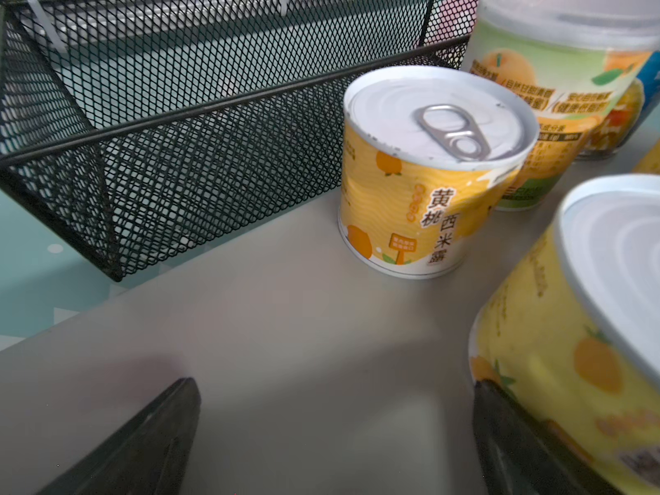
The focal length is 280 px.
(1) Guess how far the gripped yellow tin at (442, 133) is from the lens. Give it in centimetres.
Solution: approximately 10.1 cm
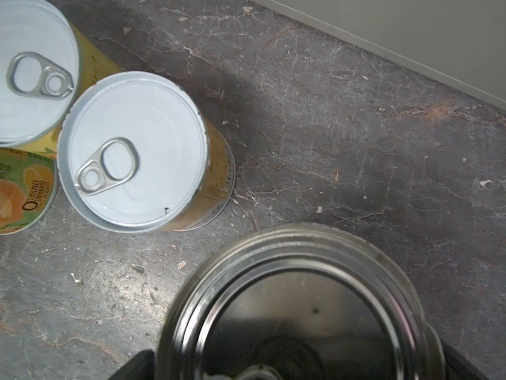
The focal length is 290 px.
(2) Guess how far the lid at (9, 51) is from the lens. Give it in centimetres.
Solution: approximately 14.8 cm
